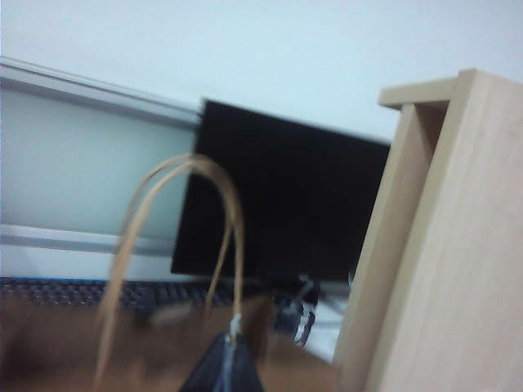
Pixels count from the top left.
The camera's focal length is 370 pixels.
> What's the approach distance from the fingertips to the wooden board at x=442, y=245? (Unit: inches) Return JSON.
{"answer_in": 5.0}
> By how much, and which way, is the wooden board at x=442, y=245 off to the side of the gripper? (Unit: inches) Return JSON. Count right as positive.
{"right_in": 4.6}
